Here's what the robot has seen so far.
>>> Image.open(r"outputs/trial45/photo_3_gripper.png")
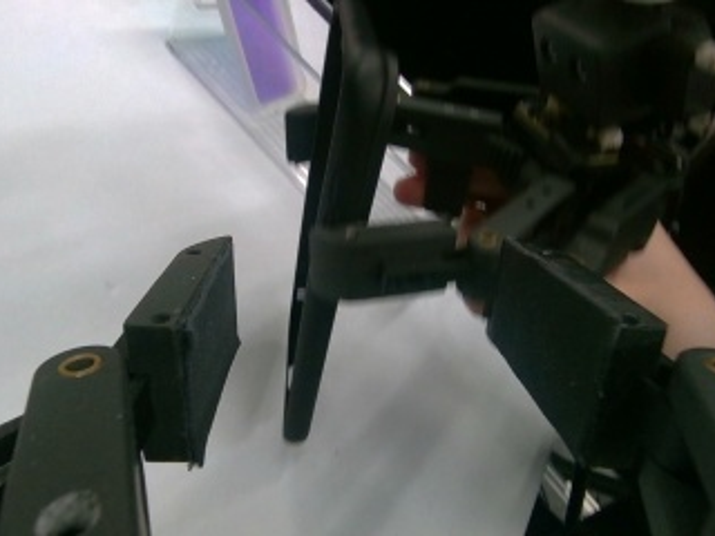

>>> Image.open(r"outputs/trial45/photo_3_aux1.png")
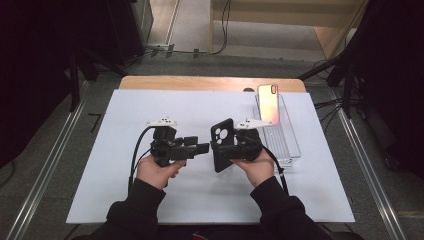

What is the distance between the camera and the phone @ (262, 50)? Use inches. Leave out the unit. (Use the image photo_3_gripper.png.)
13.8

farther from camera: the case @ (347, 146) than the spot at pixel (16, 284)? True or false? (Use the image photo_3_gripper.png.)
False.

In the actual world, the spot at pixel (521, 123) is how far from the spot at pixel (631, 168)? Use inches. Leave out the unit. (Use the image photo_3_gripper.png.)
1.6

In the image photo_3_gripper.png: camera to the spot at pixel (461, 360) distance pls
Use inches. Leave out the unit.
13.5

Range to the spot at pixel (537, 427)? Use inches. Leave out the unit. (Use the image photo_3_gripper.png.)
13.9

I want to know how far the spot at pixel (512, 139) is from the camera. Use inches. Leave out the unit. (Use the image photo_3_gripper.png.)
7.3

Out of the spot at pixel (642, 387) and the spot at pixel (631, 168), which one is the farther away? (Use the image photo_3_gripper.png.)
spot at pixel (631, 168)

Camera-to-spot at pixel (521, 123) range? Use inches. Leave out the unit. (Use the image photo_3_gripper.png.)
7.2

